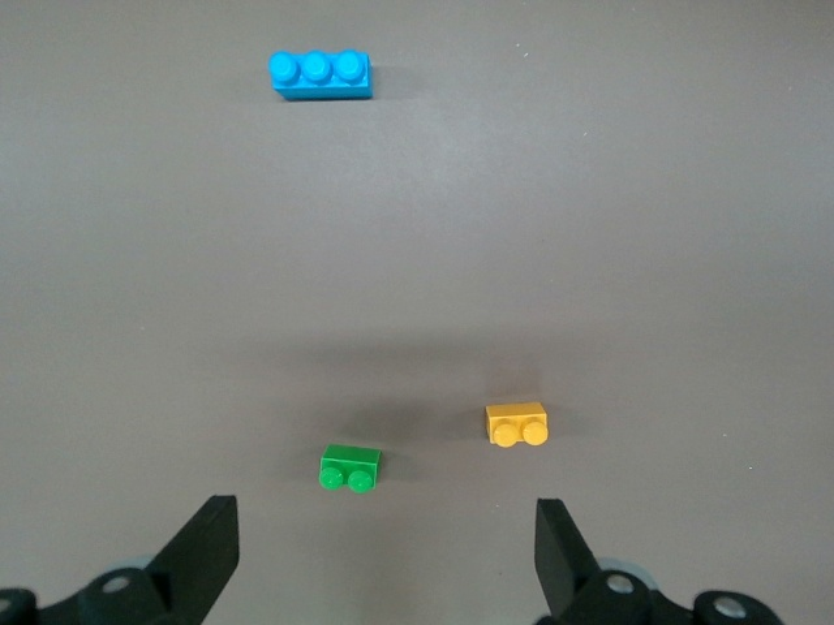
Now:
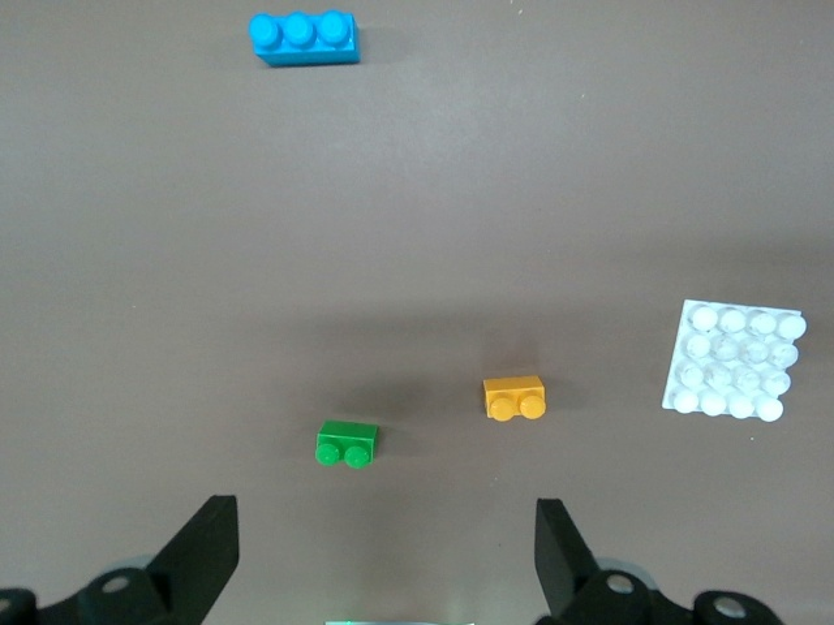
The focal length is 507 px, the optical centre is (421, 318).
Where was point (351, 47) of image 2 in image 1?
[365, 84]
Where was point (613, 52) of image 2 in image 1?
[613, 94]
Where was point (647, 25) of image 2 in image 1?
[645, 69]
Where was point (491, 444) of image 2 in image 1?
[493, 471]
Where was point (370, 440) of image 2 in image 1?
[374, 465]
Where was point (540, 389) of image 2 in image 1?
[542, 416]
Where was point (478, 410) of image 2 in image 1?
[481, 436]
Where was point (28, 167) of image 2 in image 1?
[46, 190]
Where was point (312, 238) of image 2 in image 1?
[321, 265]
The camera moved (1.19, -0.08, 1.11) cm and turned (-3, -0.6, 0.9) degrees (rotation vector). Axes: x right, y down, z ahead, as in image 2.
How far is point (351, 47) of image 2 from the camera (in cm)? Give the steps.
Same point in image 1: (365, 84)
Lens distortion: small
With the camera's turn undone = (365, 84) rotated by (3, 0.6, -0.9) degrees = (365, 52)
Parallax in x = 365 - 351 = 14 px
Pixels from centre = 365 - 421 = -56 px
Depth = (focal length * move right - pixels from centre * move ahead) / parallax = (507 * 1.19 - (-56) * 1.11) / 14 = (603.33 - (-62.16)) / 14 = 665.49 / 14 = 47.5 cm
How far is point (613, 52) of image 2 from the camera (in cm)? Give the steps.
Same point in image 1: (613, 94)
Lens distortion: small
With the camera's turn undone = (613, 94) rotated by (3, 0.6, -0.9) degrees = (620, 57)
Parallax in x = 620 - 613 = 7 px, too small to triangulate
Estimated depth ~ 49.5 cm
